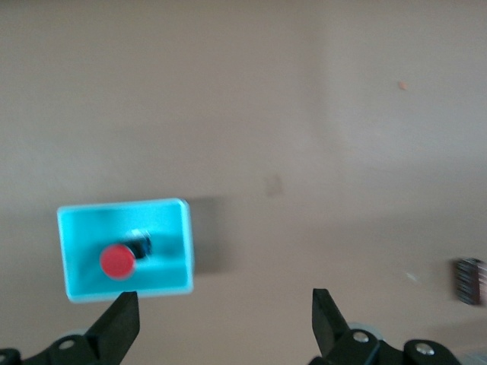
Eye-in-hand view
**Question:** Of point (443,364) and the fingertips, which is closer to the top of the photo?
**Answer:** the fingertips

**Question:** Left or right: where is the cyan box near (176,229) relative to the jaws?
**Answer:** left

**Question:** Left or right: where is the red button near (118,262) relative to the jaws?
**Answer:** left

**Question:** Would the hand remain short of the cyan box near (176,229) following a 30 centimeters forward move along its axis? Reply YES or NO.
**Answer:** NO

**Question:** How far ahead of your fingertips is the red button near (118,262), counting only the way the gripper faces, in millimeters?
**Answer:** 164 millimeters

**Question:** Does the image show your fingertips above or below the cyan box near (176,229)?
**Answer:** below

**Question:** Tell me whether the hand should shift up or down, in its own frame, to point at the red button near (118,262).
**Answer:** down

